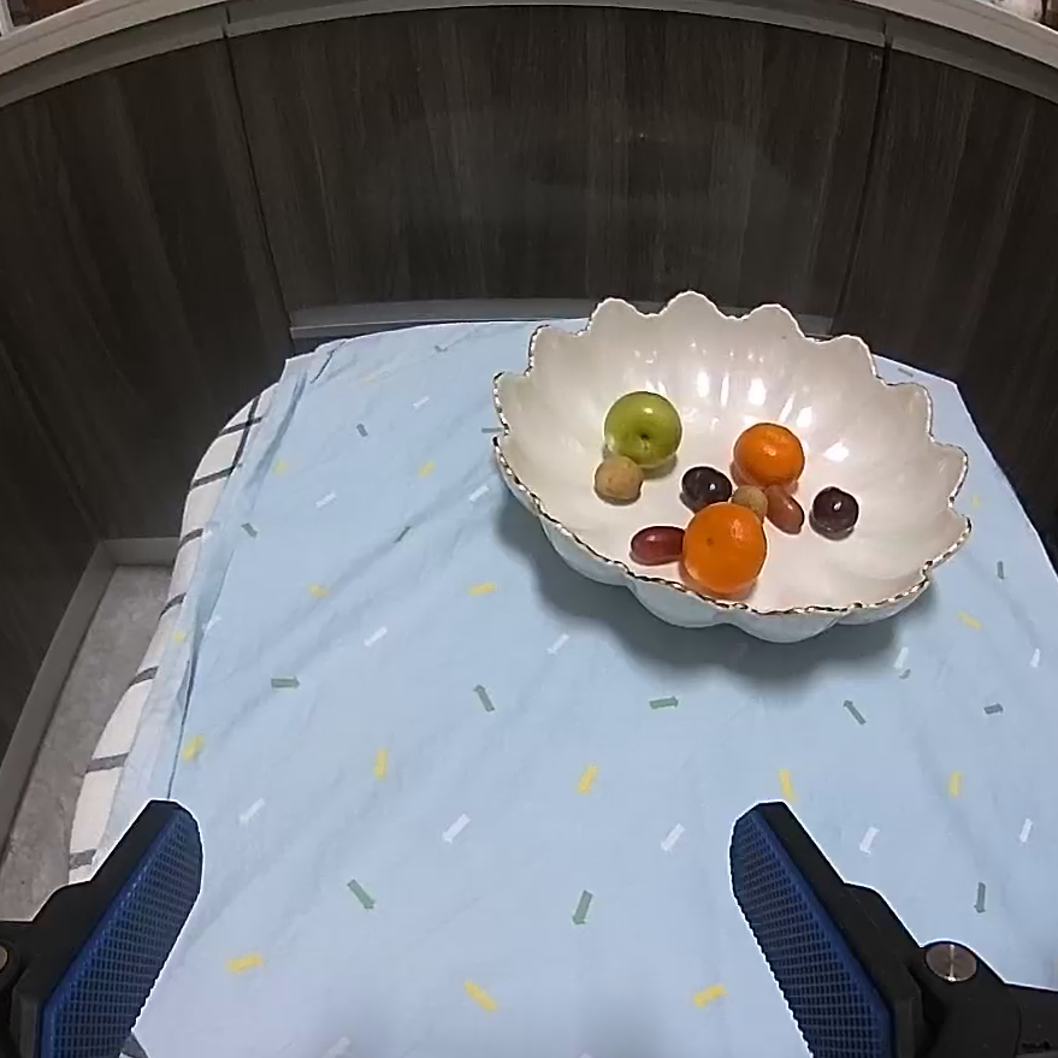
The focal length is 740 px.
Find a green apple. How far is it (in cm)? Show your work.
Pixel: (644, 430)
Edge pixels: (611, 407), (678, 448)
Size in the image = √((678 − 611)² + (448 − 407)²) = 79 px
Physical size ≈ 4.8 cm
Depth = focal length × physical size ÷ size in the image = 740 × 4.8 ÷ 79 = 45.0 cm
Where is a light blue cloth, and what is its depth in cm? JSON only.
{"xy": [464, 1000], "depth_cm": 27.2}
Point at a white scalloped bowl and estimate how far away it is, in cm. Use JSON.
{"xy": [725, 370], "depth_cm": 48.1}
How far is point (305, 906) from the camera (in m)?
0.300
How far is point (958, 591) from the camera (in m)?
0.382
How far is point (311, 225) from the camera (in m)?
0.650
